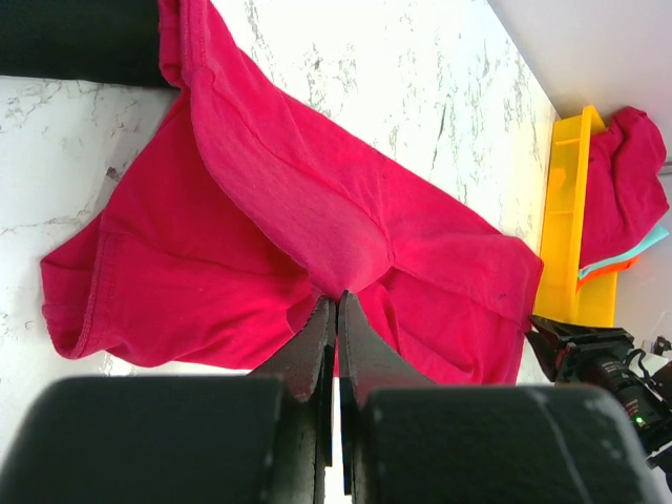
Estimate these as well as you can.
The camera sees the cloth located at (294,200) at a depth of 269 mm.
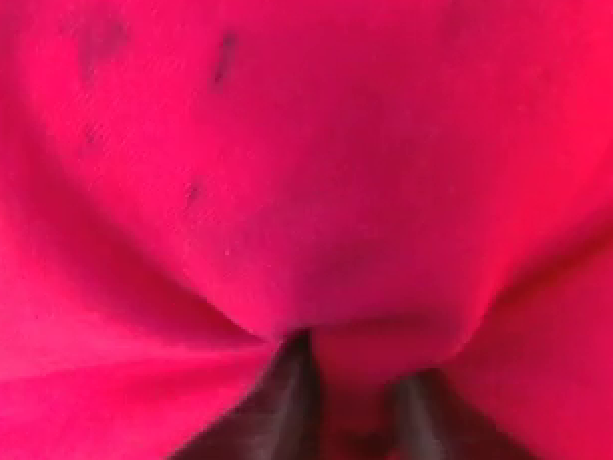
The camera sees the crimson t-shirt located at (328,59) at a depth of 110 mm.
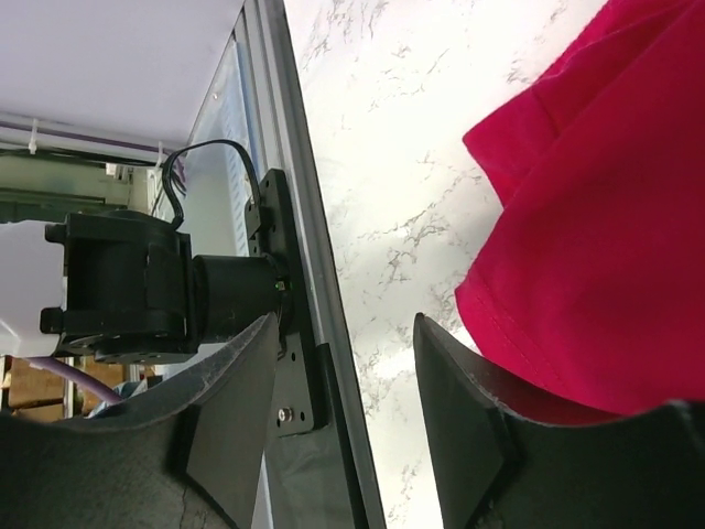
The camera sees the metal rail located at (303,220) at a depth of 310 mm.
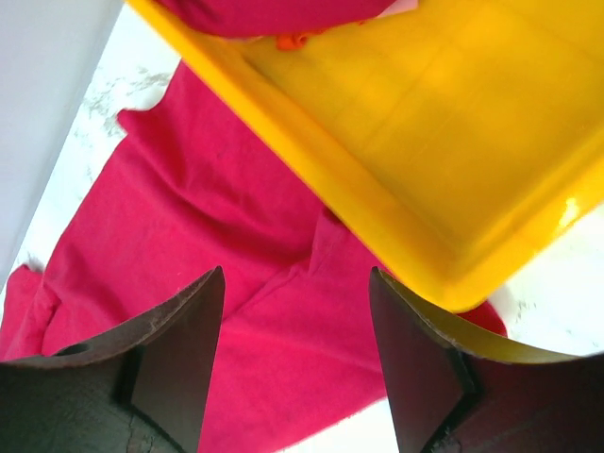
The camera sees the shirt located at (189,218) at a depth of 306 mm.
